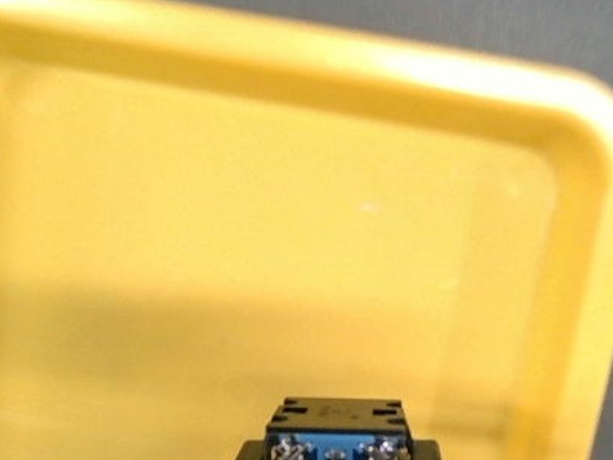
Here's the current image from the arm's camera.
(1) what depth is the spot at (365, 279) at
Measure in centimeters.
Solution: Roughly 22.8 cm
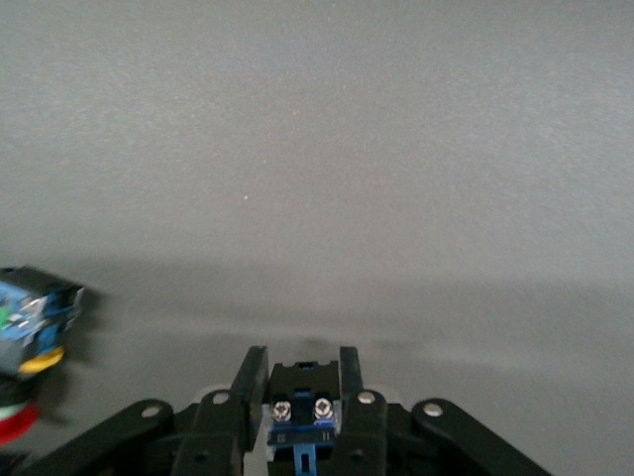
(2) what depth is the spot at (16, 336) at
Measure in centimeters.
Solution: Roughly 17.0 cm
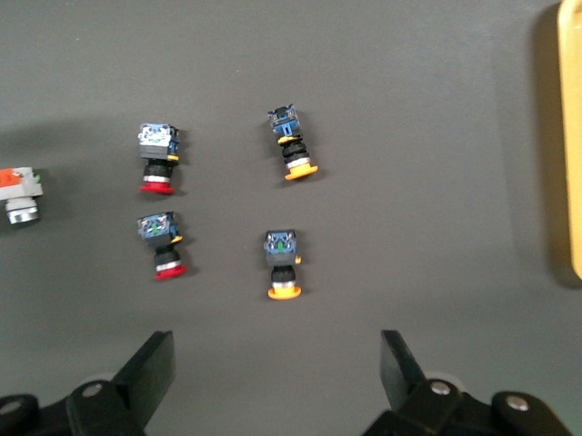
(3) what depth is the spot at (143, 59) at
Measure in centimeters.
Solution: Roughly 40.8 cm
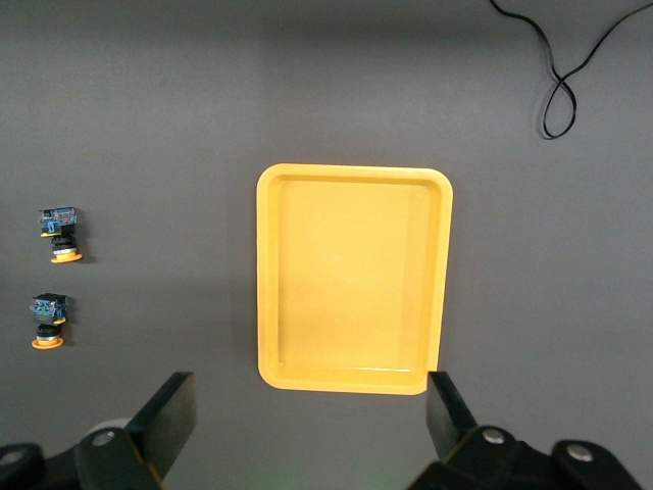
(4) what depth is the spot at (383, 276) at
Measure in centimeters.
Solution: Roughly 58.0 cm
